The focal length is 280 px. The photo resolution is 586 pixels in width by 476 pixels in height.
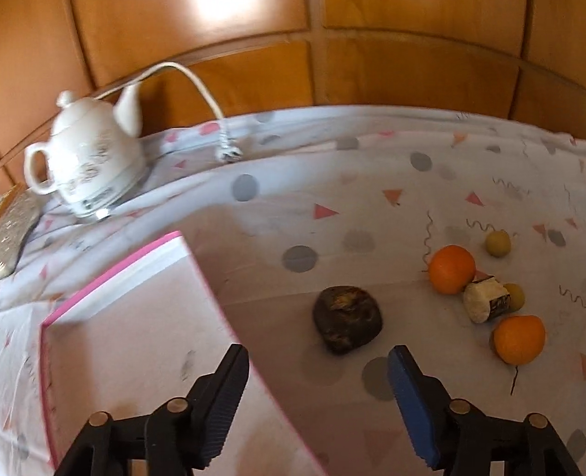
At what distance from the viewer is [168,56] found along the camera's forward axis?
350 millimetres

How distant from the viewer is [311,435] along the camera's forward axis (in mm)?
139

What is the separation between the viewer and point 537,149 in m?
0.316

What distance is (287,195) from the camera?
0.302m

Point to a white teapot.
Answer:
(88, 165)

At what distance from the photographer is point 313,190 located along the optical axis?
0.306 metres

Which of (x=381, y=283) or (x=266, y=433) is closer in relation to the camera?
(x=266, y=433)

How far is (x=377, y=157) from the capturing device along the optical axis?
32.8 centimetres

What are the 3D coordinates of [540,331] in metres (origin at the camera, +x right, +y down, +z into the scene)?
(0.169, 0.058, 0.131)

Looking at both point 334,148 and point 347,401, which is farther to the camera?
point 334,148

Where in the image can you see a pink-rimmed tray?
(208, 286)

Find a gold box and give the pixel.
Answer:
(5,230)

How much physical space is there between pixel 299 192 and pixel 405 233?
0.391 ft

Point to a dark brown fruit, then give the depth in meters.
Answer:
[347,318], 0.170 meters

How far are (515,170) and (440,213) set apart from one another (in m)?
0.182

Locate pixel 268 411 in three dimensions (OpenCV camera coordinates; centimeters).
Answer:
(-1.7, 10.6, 15.1)

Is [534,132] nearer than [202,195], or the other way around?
[202,195]

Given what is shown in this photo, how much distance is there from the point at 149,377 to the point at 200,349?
4.8 cm

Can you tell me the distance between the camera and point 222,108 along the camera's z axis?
1.395 ft

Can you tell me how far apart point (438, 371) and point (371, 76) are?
42.2 cm

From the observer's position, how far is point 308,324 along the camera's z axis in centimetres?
19.4
